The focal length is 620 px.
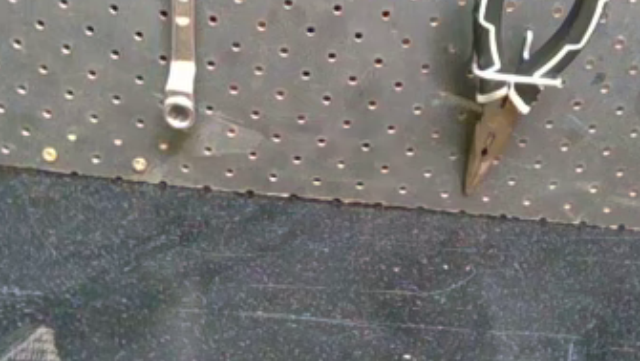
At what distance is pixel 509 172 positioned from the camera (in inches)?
14.50

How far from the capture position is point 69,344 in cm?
27.9

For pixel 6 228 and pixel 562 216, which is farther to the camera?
pixel 562 216

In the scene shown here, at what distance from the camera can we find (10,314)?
0.289 m

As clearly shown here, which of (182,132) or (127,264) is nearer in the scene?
(127,264)

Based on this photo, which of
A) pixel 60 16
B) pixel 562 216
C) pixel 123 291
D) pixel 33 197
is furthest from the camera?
pixel 562 216

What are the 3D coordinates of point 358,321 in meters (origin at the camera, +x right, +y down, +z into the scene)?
(0.019, 0.068, 0.305)

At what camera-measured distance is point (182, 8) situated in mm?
319

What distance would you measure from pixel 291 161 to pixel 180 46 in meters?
0.091

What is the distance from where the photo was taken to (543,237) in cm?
37.1

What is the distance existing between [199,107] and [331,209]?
0.097 meters

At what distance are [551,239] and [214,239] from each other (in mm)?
198

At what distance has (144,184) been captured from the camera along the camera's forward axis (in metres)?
0.375

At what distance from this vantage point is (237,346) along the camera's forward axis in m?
0.286

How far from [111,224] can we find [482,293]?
0.202m

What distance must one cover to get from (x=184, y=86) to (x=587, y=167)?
0.239 m

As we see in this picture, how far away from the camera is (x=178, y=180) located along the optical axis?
37.5 cm

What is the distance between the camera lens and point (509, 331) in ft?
1.012

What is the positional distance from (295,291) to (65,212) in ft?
0.446

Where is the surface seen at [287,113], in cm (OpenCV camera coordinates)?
(-1.8, -3.8, 35.2)

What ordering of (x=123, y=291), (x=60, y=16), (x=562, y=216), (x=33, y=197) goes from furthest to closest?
(x=562, y=216), (x=33, y=197), (x=60, y=16), (x=123, y=291)

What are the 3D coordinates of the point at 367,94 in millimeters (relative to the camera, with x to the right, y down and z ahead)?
(27, -48, 344)

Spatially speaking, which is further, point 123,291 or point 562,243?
point 562,243
